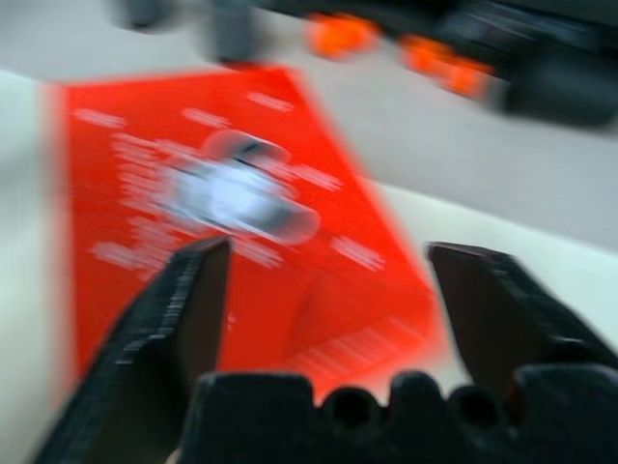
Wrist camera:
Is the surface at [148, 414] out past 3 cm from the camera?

Yes.

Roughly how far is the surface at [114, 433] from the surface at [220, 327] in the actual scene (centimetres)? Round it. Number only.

3

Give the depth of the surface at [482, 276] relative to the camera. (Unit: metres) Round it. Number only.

0.08

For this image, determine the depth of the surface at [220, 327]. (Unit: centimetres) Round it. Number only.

9

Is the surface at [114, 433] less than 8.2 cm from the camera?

Yes.

